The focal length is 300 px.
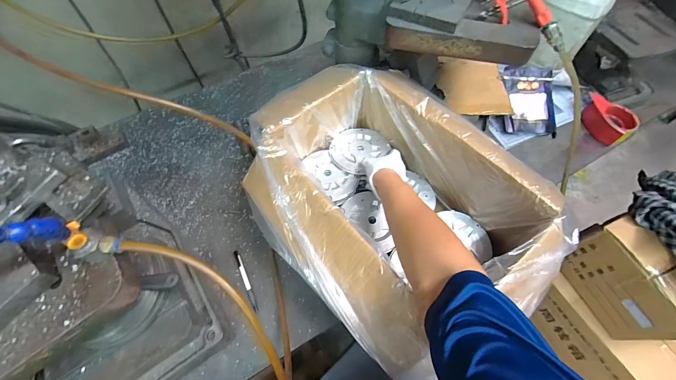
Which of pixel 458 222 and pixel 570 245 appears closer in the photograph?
pixel 570 245

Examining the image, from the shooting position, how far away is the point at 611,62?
1.111 metres

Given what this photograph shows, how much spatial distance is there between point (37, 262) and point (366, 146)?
0.561m

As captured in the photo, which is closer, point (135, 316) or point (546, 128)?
point (135, 316)

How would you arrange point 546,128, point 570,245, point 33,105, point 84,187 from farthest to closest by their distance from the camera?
1. point 33,105
2. point 546,128
3. point 570,245
4. point 84,187

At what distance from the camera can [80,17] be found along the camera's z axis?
75.2cm

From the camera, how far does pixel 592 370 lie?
0.835m

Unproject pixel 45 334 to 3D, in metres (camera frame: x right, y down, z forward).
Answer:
(-0.300, 0.148, 0.310)

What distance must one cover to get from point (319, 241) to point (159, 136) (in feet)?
2.071

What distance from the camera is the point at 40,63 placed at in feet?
1.362

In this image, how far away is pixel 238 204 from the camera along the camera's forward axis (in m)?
0.728

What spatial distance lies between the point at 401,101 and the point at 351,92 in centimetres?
11.1

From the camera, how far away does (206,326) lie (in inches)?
22.24

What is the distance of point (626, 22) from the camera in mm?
1042

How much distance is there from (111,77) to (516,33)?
103.2cm

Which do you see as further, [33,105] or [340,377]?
[33,105]

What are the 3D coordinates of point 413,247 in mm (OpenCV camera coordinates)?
(98, 74, 390)

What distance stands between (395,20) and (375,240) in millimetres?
407

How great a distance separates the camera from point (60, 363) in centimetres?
50.4

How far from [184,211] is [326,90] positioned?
1.445ft

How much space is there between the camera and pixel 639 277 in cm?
64.2

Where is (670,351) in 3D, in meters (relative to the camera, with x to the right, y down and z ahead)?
(0.786, 0.382, 0.715)

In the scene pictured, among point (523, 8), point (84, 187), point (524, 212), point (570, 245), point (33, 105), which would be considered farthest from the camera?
point (33, 105)
